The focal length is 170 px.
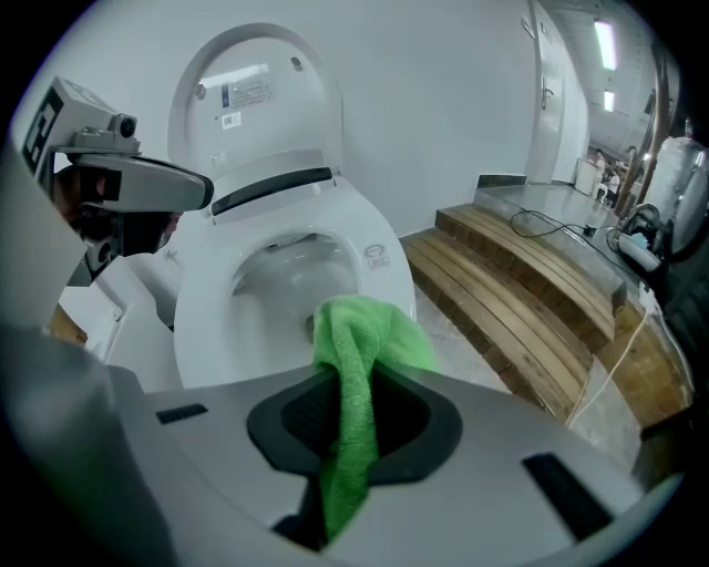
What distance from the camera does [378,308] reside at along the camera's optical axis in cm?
11.2

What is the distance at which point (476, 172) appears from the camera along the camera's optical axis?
79.3 cm

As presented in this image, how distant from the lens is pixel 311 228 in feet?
1.065

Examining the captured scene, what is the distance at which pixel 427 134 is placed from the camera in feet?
1.877

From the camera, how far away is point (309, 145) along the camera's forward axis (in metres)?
0.362

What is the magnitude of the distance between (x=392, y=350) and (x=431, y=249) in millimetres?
778

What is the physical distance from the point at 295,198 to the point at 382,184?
475 mm

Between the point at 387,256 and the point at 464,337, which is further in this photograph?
the point at 464,337

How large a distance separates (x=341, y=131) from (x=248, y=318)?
0.508 meters

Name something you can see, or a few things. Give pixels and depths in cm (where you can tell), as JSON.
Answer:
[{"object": "raised lid", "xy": [260, 100]}, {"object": "white toilet seat", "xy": [204, 322]}, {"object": "green cloth", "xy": [365, 343], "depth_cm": 9.8}, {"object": "wooden steps", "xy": [533, 289]}]

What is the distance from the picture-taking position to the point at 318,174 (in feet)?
1.149

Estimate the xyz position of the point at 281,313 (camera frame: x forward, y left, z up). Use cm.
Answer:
(41.7, 20.3, -9.5)

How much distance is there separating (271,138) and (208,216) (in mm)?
256

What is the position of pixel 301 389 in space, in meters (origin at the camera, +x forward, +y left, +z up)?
(0.067, 0.026, -0.051)

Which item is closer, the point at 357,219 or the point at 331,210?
the point at 357,219

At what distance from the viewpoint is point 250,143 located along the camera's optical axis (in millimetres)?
309

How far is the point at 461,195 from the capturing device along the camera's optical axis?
2.838 feet
